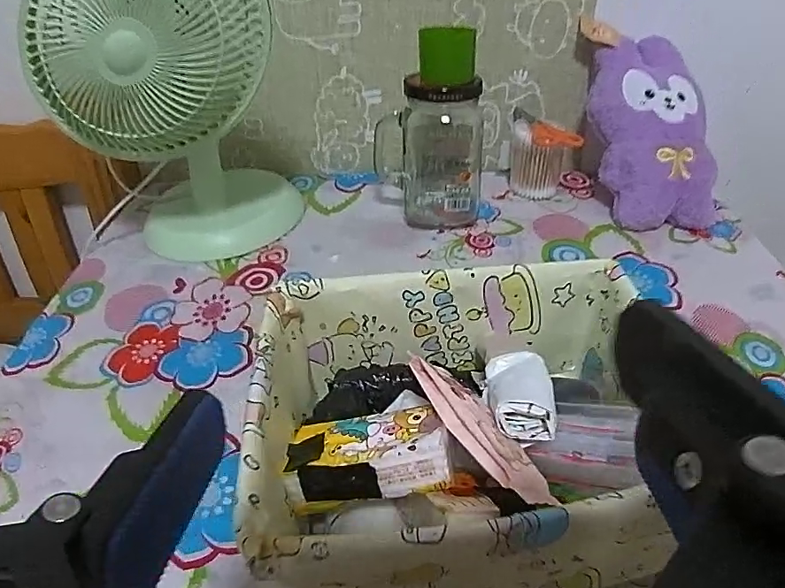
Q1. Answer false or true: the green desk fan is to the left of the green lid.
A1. true

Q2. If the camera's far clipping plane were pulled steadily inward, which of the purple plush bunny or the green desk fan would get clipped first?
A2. the purple plush bunny

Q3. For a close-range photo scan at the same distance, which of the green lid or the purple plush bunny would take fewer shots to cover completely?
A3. the green lid

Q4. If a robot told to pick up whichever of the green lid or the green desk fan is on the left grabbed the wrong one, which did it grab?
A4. the green lid

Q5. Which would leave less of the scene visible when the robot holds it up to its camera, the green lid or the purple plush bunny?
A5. the purple plush bunny

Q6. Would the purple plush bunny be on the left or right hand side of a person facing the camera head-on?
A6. left

